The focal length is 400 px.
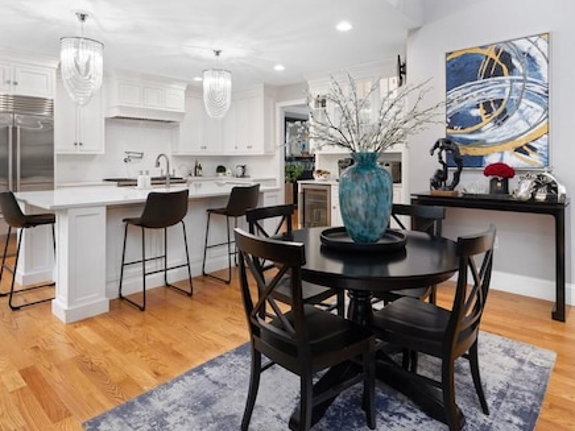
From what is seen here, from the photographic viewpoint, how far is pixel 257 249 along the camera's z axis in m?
1.50

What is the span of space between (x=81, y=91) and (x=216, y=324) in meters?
2.30

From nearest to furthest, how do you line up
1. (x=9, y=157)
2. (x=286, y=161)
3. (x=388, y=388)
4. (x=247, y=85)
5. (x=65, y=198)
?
1. (x=388, y=388)
2. (x=65, y=198)
3. (x=9, y=157)
4. (x=247, y=85)
5. (x=286, y=161)

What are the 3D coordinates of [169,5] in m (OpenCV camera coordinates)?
(-1.02, -1.81, 3.42)

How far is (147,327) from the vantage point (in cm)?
284

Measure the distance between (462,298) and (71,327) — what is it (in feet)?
8.50

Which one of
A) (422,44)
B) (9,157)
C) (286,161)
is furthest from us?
(286,161)

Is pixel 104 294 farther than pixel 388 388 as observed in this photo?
Yes

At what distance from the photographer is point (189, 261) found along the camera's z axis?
3802 millimetres

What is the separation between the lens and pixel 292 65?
18.0 feet

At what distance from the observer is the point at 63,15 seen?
11.7 ft

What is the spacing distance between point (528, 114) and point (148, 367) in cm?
338

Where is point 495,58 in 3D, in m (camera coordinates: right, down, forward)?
(1.79, -1.35, 3.35)

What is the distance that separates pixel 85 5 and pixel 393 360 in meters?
3.63

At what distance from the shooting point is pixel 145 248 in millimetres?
3580

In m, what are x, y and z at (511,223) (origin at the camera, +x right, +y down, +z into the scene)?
(1.98, 0.07, 3.51)

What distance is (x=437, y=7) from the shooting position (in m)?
3.68

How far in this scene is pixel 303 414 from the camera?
148 cm

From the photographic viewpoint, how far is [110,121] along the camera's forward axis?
6.11m

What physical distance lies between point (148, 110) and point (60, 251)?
358 centimetres

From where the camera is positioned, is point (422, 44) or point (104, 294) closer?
point (104, 294)

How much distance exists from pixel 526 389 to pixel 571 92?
2335mm
